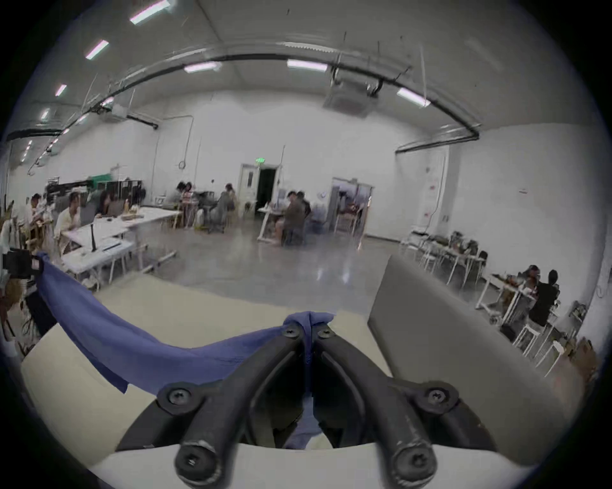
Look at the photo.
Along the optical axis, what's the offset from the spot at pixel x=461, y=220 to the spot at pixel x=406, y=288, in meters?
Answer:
-4.32
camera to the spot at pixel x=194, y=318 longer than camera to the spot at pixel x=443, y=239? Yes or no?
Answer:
no
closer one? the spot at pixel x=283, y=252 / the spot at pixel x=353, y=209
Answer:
spot at pixel x=283, y=252
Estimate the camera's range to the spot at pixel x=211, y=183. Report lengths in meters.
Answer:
6.26
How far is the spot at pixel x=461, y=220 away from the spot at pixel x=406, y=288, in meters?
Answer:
6.98
